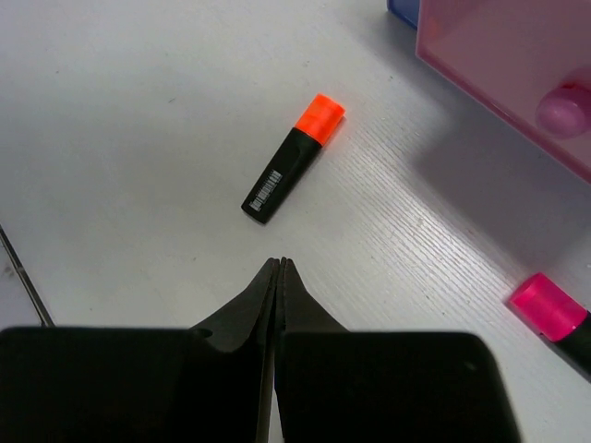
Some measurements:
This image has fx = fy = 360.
Seen from the camera, of the orange highlighter seen at (292, 160) and pixel (204, 28) the further one is pixel (204, 28).
Subtracting the depth of pixel (340, 231) from that of pixel (36, 263) gives 62 millimetres.
Pixel (72, 243) is at a depth of 320 millimetres.
Straight-line distance, the orange highlighter seen at (292, 160) to pixel (204, 28): 166 millimetres.
Pixel (302, 37) lies at roughly 300 millimetres from the camera.
The camera sees pixel (156, 312) at a depth of 287 millimetres.
From pixel (36, 263) to pixel (172, 219) it is 142 millimetres.
The segment joining pixel (340, 231) and pixel (156, 312) has a length of 159 millimetres.
